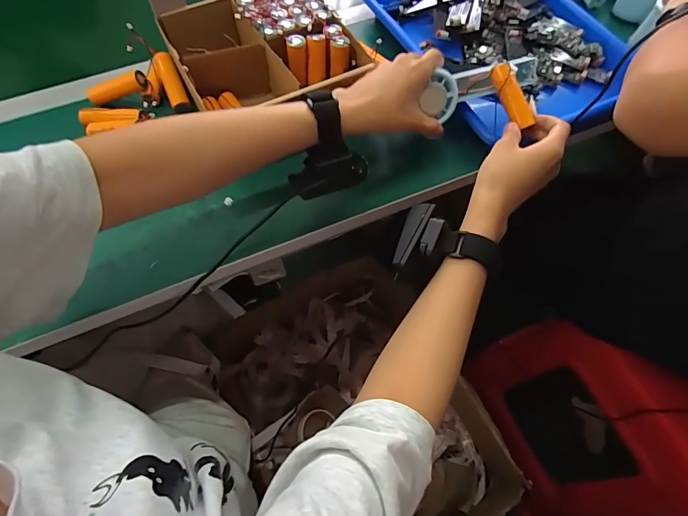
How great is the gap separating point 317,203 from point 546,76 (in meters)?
0.335

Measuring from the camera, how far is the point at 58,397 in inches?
10.30

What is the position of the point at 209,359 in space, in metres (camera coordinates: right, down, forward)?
(-0.223, 0.168, 0.667)

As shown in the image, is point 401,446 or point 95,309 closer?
point 401,446

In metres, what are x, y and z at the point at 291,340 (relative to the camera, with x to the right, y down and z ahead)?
(-0.112, 0.176, 0.865)

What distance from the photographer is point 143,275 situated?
395mm

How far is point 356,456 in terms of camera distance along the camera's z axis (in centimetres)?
24.2

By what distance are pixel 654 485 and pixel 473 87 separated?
582 mm

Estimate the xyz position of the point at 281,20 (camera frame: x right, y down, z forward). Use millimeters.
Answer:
(-71, -268, 457)

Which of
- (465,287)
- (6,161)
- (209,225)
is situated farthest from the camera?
(209,225)

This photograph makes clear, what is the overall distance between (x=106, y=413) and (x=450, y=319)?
26.3cm

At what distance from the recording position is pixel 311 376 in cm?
82.4

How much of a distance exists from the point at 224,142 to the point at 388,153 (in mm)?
211

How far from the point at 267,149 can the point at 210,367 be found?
0.452 meters

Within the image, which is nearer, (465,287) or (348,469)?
(348,469)

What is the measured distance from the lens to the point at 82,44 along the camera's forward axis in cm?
113.2

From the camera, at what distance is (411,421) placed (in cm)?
28.3

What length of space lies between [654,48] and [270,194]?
357mm

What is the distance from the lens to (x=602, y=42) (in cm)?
52.2

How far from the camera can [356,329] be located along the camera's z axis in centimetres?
85.0

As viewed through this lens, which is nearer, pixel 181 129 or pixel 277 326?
pixel 181 129

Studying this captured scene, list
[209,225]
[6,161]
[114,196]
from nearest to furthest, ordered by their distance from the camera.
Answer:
[6,161], [114,196], [209,225]

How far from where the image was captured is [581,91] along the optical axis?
50.8cm
